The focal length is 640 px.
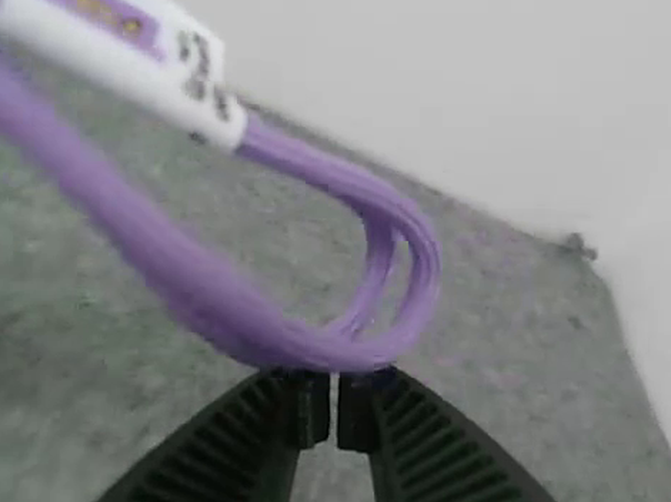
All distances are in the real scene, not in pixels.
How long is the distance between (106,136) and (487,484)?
1.072 feet

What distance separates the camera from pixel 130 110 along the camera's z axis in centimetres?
38.9

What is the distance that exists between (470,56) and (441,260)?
0.150m

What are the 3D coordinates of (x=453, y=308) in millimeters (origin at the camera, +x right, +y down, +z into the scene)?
(83, 41, 447)

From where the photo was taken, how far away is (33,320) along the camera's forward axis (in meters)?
0.277

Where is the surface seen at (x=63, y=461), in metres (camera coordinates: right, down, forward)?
(-0.100, 0.078, 0.249)

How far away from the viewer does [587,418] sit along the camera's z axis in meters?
0.454

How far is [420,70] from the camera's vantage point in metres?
0.463

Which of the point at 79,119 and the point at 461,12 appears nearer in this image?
the point at 79,119

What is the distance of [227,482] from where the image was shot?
9.1 centimetres

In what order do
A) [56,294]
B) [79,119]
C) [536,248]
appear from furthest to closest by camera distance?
[536,248] > [79,119] > [56,294]

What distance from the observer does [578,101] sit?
0.496 metres

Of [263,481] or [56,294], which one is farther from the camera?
[56,294]

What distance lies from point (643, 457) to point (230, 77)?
0.406 m

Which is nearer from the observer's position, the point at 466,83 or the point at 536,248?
the point at 466,83

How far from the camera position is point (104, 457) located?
10.14 inches

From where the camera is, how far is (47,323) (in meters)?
0.280

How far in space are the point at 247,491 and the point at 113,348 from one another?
0.215 meters

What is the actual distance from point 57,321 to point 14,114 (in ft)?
0.739

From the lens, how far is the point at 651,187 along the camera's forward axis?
1.875ft

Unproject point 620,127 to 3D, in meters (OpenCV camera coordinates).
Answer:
(0.237, -0.103, 0.519)

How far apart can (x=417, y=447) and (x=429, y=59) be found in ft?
1.315

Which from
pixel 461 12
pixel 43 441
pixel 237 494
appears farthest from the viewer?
pixel 461 12
